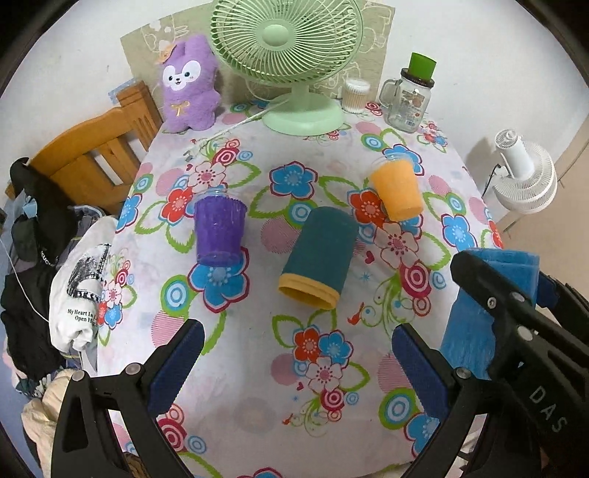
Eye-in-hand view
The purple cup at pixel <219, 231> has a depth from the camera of 24.3 cm.
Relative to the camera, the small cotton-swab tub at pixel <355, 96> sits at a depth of 39.3 cm.
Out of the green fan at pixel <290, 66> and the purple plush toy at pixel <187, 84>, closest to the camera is the green fan.
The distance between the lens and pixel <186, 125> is 39.7 cm.
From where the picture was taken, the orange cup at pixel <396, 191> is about 27.5 cm away.
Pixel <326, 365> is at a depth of 23.7 cm.
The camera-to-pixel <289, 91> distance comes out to 44.3 cm.
